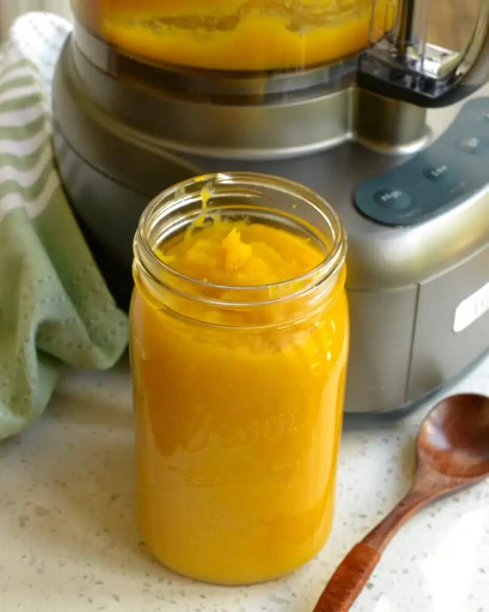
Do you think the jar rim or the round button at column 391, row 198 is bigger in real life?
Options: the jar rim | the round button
the jar rim
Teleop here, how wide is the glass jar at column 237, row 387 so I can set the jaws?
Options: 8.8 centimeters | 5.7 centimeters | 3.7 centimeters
8.8 centimeters
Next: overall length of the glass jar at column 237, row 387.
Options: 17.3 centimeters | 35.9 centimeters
17.3 centimeters
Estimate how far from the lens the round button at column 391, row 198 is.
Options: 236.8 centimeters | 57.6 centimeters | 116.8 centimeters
57.6 centimeters
